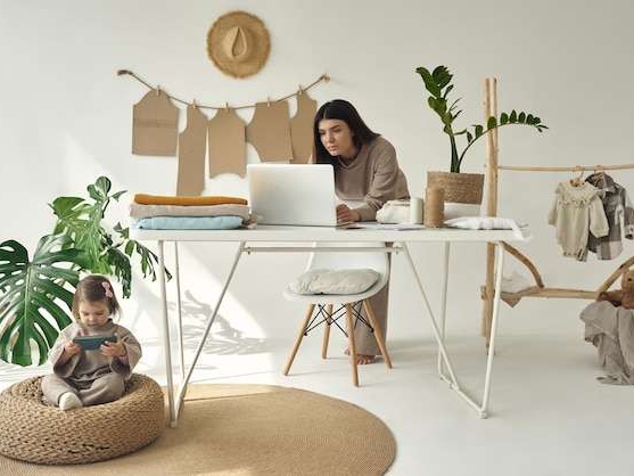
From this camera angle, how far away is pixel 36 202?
3.90m

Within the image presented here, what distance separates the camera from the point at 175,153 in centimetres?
394

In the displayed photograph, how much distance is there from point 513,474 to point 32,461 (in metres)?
1.39

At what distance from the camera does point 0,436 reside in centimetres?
225

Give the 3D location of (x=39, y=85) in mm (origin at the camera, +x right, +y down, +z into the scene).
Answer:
(-1411, -772, 3850)

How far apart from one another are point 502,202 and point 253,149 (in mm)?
1366

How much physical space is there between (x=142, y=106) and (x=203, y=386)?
160 centimetres

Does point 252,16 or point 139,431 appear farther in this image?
point 252,16

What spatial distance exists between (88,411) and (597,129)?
304cm

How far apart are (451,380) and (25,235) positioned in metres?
2.28

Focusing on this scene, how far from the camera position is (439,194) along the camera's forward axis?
8.19ft

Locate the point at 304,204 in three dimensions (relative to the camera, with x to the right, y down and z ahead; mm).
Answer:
(-41, -111, 2496)

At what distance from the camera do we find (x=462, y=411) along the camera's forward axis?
9.00 feet

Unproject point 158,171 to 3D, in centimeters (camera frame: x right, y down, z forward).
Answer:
(-82, -35, 394)

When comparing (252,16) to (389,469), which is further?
(252,16)

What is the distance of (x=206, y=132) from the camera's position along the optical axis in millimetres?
3932

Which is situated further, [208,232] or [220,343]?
[220,343]

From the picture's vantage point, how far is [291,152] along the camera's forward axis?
3.93 metres

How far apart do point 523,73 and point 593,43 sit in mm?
402

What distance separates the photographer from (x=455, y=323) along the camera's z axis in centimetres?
411

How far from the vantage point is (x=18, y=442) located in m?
2.20
